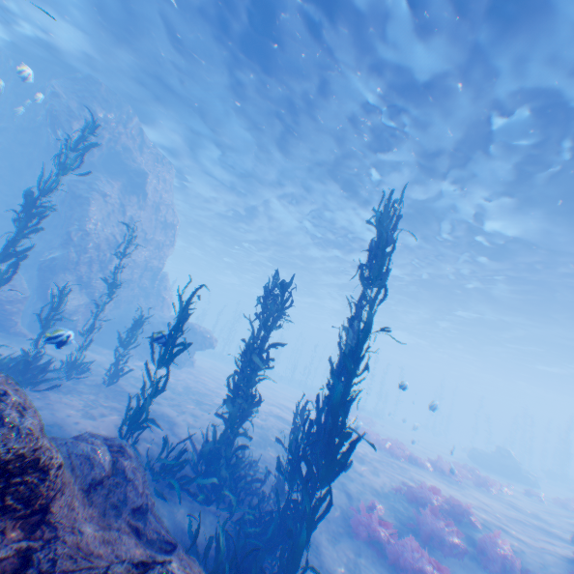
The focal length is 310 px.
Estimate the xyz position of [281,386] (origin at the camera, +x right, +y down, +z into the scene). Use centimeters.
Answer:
(-56, 1086, 3412)

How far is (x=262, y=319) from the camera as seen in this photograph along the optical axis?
28.5ft

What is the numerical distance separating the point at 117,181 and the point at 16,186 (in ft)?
18.6

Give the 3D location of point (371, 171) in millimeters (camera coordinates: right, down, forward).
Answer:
(4170, -5693, 15104)

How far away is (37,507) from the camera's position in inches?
112

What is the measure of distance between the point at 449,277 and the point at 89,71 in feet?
84.5

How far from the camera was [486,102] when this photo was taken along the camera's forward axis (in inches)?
392

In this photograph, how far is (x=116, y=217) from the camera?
661 inches

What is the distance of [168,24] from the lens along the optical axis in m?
11.3

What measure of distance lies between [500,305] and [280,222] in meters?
19.2

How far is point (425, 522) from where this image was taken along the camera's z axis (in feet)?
32.5

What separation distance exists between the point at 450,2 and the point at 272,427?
50.9ft

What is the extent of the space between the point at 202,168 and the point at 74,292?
11.0 m

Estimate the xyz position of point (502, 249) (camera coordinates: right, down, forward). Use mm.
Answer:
(12341, -2145, 17585)

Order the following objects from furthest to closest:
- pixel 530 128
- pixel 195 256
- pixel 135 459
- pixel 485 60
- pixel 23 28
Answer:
pixel 195 256, pixel 23 28, pixel 530 128, pixel 485 60, pixel 135 459

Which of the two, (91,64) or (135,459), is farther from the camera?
(91,64)

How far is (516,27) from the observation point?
7861mm

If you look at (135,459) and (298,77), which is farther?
(298,77)

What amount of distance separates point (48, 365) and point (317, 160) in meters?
14.0

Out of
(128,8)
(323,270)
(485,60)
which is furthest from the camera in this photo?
(323,270)

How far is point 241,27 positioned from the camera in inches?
411

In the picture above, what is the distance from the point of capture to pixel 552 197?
1273cm

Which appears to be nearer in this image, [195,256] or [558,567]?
[558,567]
